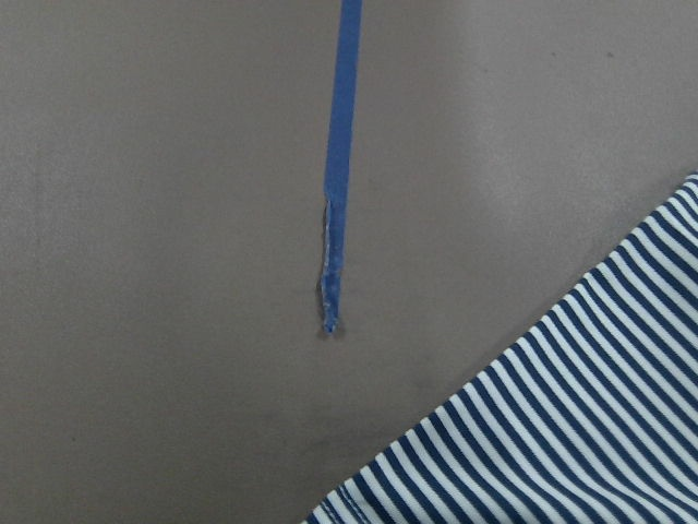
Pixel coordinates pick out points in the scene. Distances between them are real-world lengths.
point-to-point distance the spot at 281,216–the spot at 94,358 - 8.6 cm
sensor-to-spot at 561,90 distance - 22.6 cm
distance camera to the spot at 313,367 - 18.0 cm
the spot at 94,358 depth (from camera) - 18.2 cm
the spot at 554,78 camera range - 22.8 cm
sensor-to-spot at 281,216 distance - 20.3 cm
depth at the spot at 11,142 - 22.0 cm
